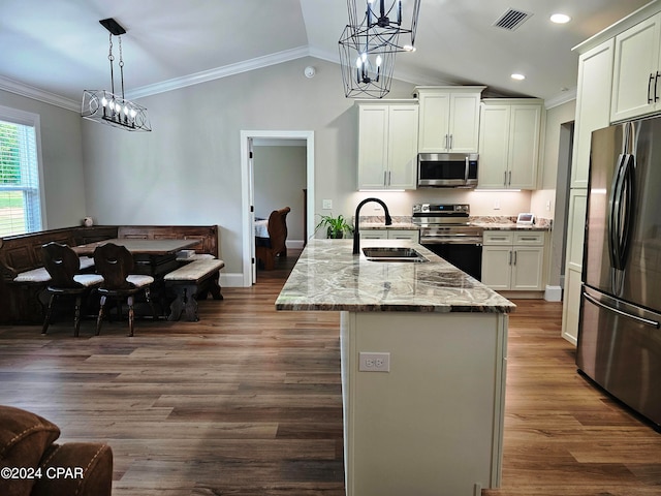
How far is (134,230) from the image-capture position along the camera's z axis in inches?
232

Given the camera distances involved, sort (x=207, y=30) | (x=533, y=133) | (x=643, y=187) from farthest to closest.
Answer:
(x=533, y=133), (x=207, y=30), (x=643, y=187)

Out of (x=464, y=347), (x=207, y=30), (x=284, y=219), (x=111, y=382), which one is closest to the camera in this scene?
(x=464, y=347)

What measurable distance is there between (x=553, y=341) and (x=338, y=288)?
2.86 metres

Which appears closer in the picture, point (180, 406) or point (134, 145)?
point (180, 406)

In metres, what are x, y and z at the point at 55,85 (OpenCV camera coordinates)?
(-3.10, -1.83, 4.77)

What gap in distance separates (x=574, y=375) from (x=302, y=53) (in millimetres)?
4815

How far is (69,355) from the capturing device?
11.4ft

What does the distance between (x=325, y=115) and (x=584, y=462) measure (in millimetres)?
4787

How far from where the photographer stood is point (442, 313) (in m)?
1.66

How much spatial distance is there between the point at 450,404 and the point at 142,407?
6.27 ft

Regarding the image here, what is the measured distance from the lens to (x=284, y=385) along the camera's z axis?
292cm

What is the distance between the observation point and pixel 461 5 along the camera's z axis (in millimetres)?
3490

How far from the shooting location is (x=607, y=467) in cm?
205

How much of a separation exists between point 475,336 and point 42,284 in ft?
13.6

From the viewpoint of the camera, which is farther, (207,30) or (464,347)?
(207,30)

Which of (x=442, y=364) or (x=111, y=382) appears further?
(x=111, y=382)

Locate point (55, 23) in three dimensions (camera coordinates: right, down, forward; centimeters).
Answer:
(-228, -186, 351)

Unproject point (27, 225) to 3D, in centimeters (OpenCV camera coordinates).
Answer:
(-339, -25, 473)

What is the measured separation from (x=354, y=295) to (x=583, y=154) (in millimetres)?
2604

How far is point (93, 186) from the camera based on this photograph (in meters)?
5.87

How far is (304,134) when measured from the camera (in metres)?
5.75

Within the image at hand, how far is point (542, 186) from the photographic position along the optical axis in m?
5.41
